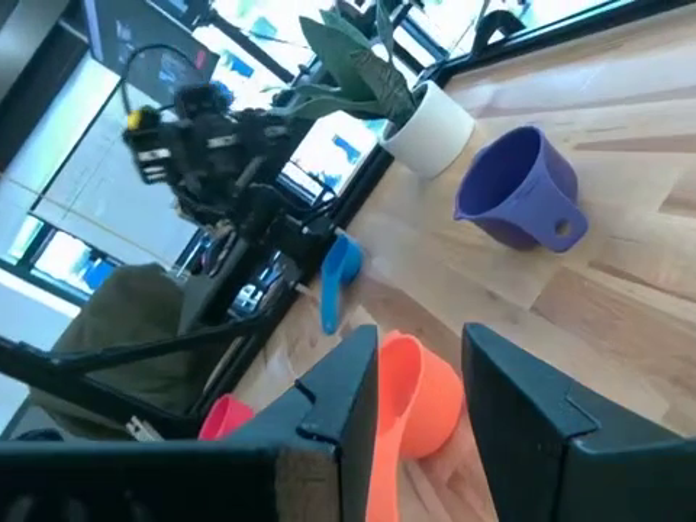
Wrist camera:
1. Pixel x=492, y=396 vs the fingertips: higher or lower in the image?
lower
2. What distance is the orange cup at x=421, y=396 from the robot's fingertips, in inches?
7.8
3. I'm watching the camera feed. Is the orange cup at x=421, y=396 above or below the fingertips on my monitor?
below
